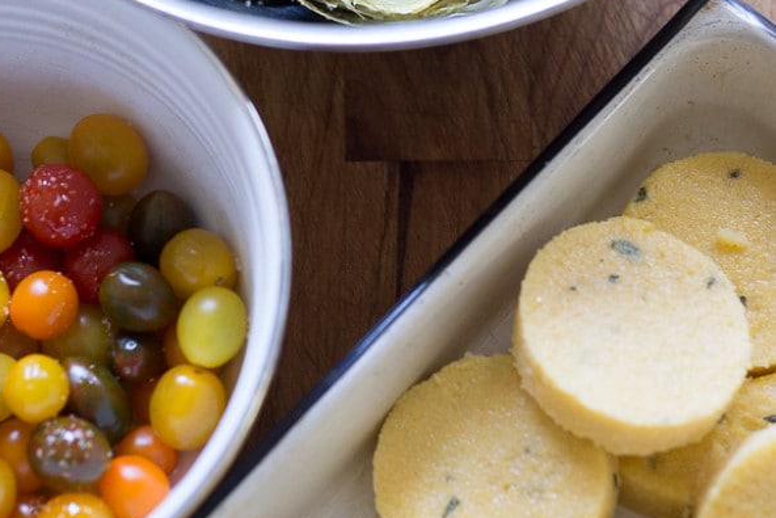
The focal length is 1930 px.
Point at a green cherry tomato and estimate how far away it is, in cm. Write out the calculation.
Position in the image: (138, 297)
Opposite edges: (102, 279), (174, 318)
Span in the image = √((174 − 102)² + (318 − 279)²) = 82 px
True span ≈ 2.4 cm
Distance = focal length × true span ÷ span in the image = 1930 × 2.4 ÷ 82 = 56.5 cm
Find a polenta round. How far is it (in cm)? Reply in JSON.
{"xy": [490, 474], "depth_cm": 57.1}
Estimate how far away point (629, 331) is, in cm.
57.3
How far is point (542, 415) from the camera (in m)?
0.577
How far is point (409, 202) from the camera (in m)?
0.640
